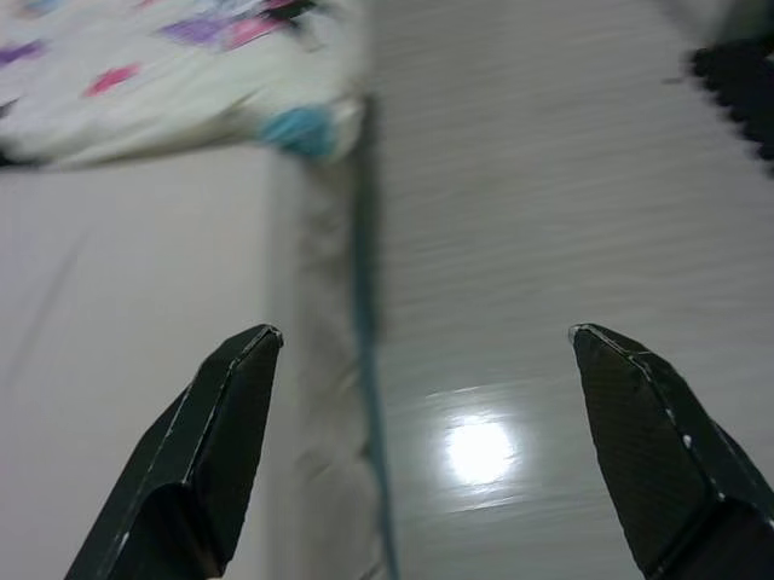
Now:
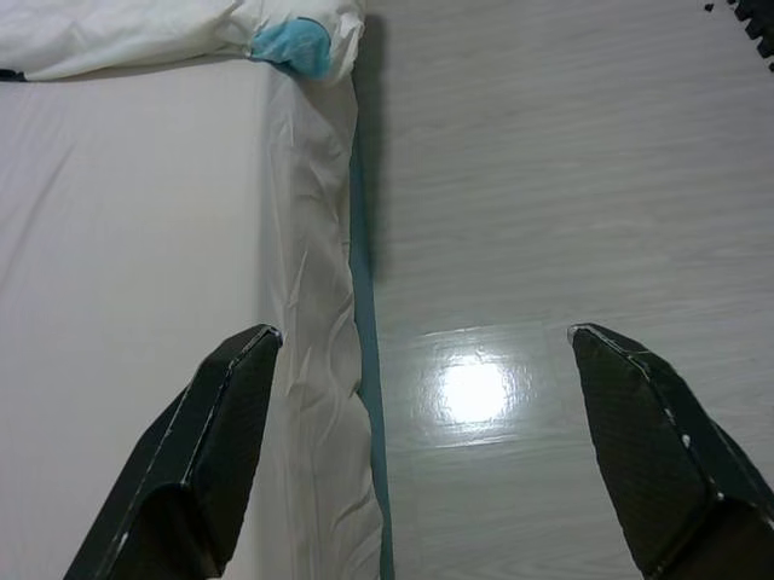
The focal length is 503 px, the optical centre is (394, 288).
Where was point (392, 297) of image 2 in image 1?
[393, 360]
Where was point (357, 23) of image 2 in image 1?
[356, 108]
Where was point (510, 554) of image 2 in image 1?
out of view
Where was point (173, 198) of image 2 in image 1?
[186, 273]
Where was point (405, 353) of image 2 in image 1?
[408, 415]
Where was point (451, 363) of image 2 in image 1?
[454, 423]
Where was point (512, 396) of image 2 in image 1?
[516, 456]
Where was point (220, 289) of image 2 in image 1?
hidden
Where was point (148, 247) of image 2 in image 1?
[162, 319]
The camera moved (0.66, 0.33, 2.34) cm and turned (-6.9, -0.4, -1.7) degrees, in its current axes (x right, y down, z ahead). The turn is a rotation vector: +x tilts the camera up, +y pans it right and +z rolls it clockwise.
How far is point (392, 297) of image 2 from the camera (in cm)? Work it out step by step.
In image 1: (393, 360)
Lens distortion: small
Without the rotation = (393, 360) rotated by (6.9, 0.4, 1.7) degrees = (395, 299)
Disparity in x = 395 - 392 = 3 px, too small to triangulate
Depth by eye: about 92.4 cm
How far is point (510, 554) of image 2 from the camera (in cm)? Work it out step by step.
In image 1: out of view, so can't triangulate
Depth by eye: about 75.4 cm
